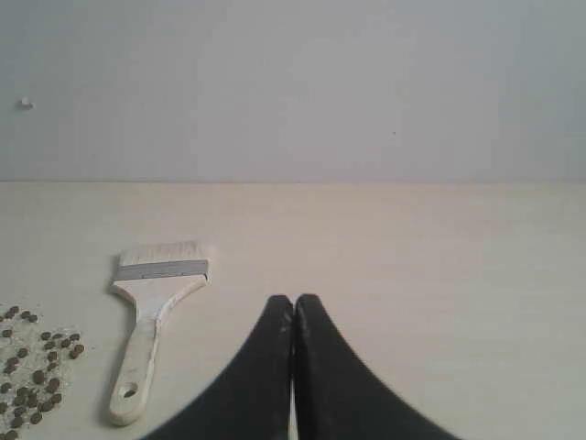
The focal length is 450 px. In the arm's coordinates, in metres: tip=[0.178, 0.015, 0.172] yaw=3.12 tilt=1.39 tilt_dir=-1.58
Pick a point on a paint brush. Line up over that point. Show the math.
Paint brush: pixel (152, 316)
Spot straight below the gripper: below the image
Error right in the image ≈ -0.136 m
Error up in the image ≈ 0.226 m
Image right, in the arm's axes = (cos(yaw), sin(yaw)) = (cos(3.12), sin(3.12)) = (-1.000, 0.022)
Image up, in the arm's axes = (-sin(yaw), cos(yaw)) = (-0.022, -1.000)
Move = error right × image right + error up × image up = -0.136 × (-1.000, 0.022) + 0.226 × (-0.022, -1.000) = (0.131, -0.229) m
Goal = tip + move = (0.178, 0.015) + (0.131, -0.229) = (0.309, -0.214) m
Distance to move = √(0.131² + (-0.229)²) = 0.264 m
Already lined up (within 0.02 m)? 0.264 ≥ 0.02, so no
